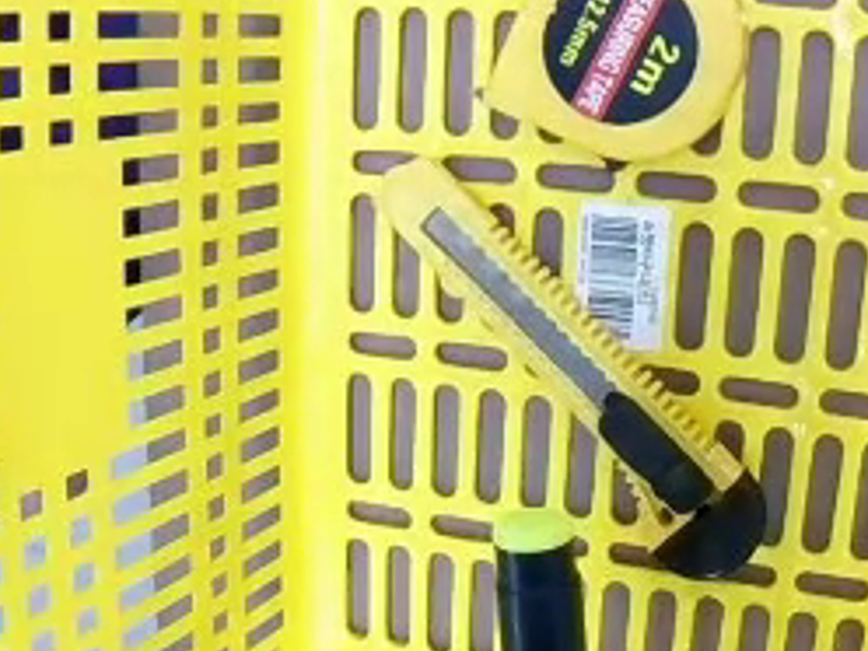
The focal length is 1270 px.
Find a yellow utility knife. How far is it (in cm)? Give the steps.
Pixel: (701, 488)
Edges: (383, 190), (748, 562)
Size in pixels = sqrt((748 - 383)^2 + (562 - 190)^2) = 521 px
Actual size ≈ 14.5 cm
Distance from the camera = focal length * actual size / size in pixels = 1270 * 14.5 / 521 = 35.3 cm
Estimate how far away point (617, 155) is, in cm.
31.0
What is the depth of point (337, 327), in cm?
37.2
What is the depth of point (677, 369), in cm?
34.9
